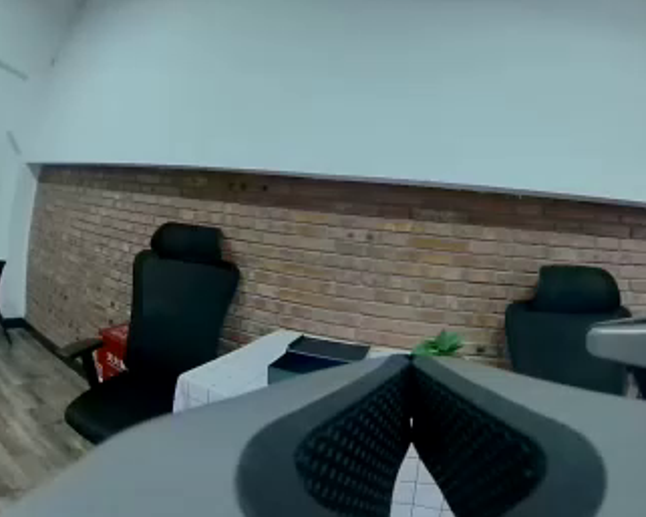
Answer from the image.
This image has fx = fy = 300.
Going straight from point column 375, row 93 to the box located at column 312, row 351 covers 94.0 cm.
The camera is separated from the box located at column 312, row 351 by 94.2 cm.
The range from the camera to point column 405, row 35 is 99.8 cm.
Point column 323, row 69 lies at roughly 113.6 cm from the camera.
